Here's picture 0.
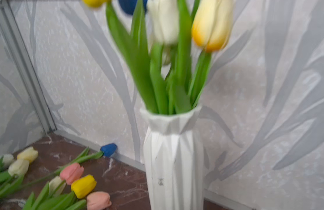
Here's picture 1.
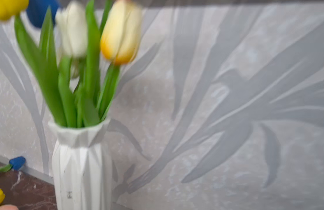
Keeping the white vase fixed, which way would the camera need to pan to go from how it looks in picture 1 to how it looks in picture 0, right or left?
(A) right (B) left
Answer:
(B) left
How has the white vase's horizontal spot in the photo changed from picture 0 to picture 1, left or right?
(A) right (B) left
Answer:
(B) left
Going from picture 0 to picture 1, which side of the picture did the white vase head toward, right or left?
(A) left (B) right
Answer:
(A) left
